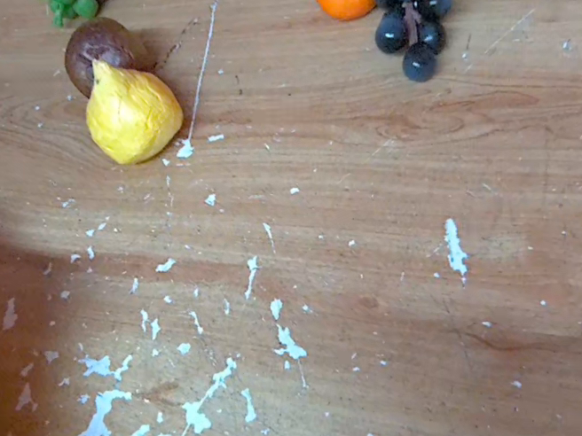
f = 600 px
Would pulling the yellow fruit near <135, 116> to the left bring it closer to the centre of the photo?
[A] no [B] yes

A

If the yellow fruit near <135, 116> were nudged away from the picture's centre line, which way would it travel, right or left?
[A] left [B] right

A

